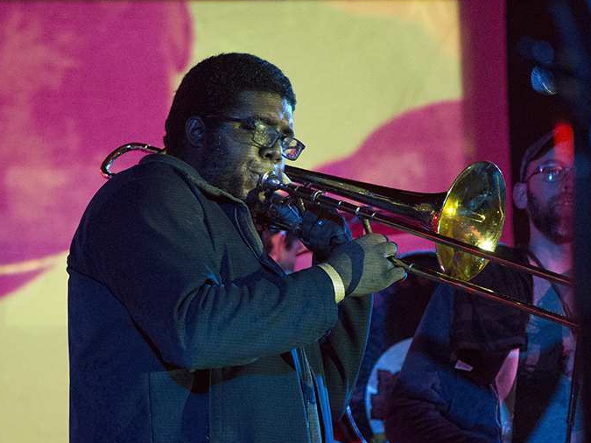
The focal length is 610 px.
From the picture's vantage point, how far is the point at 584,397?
2.68 feet

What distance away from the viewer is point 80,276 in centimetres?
173

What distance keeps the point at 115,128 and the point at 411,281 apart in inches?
68.0

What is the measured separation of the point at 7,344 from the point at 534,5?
10.4ft

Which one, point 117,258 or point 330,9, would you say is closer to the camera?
point 117,258

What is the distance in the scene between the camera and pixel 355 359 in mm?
2187

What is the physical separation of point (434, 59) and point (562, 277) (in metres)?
1.81

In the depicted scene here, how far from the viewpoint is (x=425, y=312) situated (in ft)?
10.3

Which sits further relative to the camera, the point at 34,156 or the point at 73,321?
the point at 34,156

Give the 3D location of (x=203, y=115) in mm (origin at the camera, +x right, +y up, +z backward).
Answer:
(-327, 378, -2173)

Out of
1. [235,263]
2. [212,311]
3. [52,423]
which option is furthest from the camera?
[52,423]

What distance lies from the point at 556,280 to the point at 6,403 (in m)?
2.50

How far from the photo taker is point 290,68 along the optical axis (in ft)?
10.6

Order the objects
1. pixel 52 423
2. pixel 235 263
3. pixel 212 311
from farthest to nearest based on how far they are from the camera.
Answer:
pixel 52 423 > pixel 235 263 > pixel 212 311

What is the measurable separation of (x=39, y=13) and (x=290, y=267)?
6.01 feet

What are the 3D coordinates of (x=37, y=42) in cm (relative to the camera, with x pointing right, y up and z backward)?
(-132, 91, -311)

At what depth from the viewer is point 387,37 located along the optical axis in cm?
327

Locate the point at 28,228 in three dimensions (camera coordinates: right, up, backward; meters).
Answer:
(-1.32, -0.04, -3.02)

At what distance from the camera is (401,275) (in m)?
1.79

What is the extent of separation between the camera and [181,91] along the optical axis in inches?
90.2

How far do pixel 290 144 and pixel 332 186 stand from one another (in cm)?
28

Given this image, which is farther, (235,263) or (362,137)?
(362,137)

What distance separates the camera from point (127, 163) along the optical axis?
3108mm
